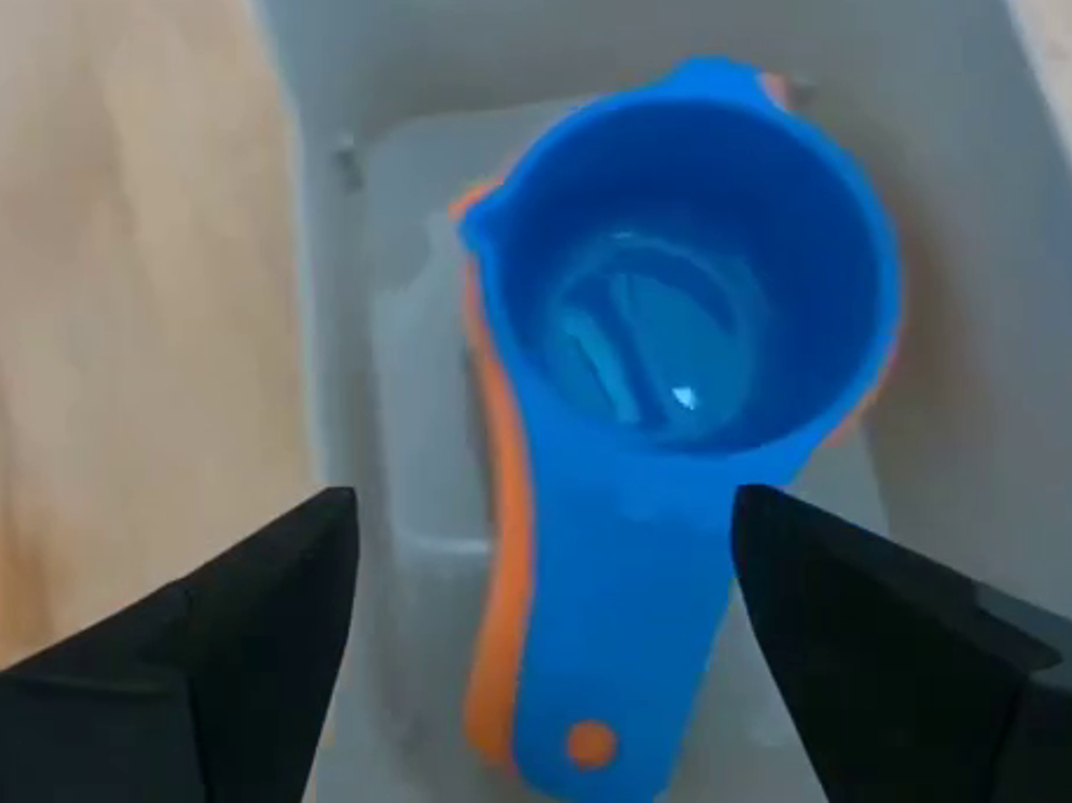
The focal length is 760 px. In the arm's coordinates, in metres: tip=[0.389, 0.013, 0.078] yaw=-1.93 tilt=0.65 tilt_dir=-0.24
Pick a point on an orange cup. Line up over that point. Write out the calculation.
Orange cup: at (502, 640)
Going straight down, the gripper lands at: (542, 532)
Offset right in the image ≈ -0.007 m
Offset up in the image ≈ -0.019 m
Image right, in the arm's axes = (cos(yaw), sin(yaw)) = (cos(-1.93), sin(-1.93)) = (-0.352, -0.936)
Image up, in the arm's axes = (-sin(yaw), cos(yaw)) = (0.936, -0.352)
Move = offset right * image right + offset up * image up = -0.007 * (-0.352, -0.936) + (-0.019) * (0.936, -0.352) = (-0.015, 0.013) m
Target = tip + move = (0.389, 0.013) + (-0.015, 0.013) = (0.374, 0.026) m
Length of the move = sqrt((-0.015)^2 + 0.013^2) = 0.01985 m
Already lined up (within 0.02 m)? 0.01985 < 0.02, so yes
